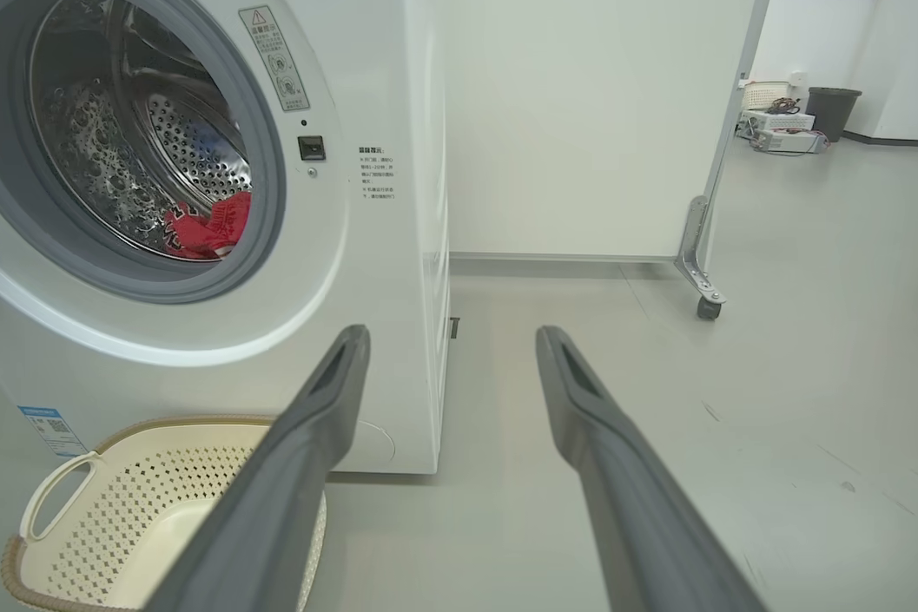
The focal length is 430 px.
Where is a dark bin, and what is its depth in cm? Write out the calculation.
Pixel: (831, 113)
Opposite edges: (806, 110), (848, 117)
Apparent size = sqrt((848 - 806)**2 + (117 - 110)**2) = 43 px
Physical size ~ 20.7 cm
Distance from the camera = focal length * physical size / apparent size = 430 * 20.7 / 43 = 207.0 cm
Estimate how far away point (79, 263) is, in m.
0.447
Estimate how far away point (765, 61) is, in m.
2.325
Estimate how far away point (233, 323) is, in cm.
47.3
